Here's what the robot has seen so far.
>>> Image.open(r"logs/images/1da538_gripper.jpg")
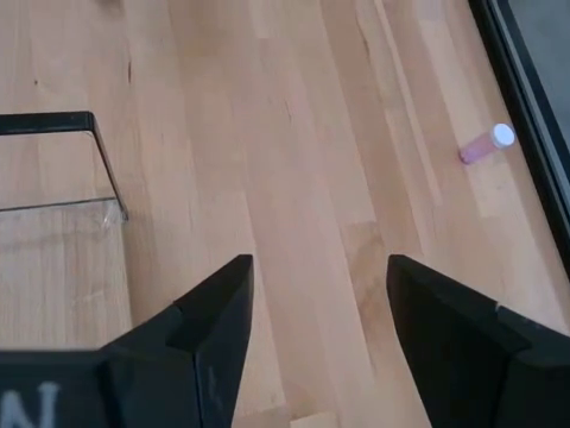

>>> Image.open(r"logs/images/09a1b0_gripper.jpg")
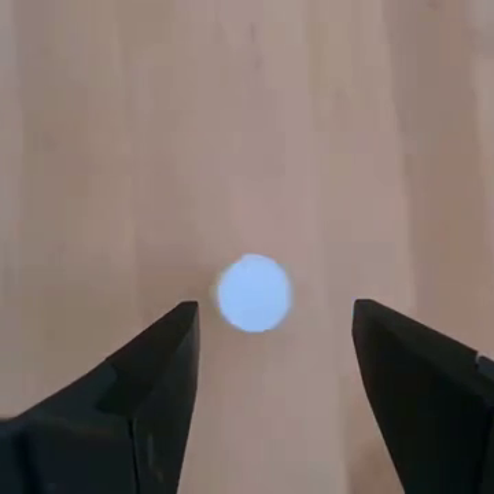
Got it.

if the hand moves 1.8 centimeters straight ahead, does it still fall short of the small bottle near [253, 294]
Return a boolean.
true
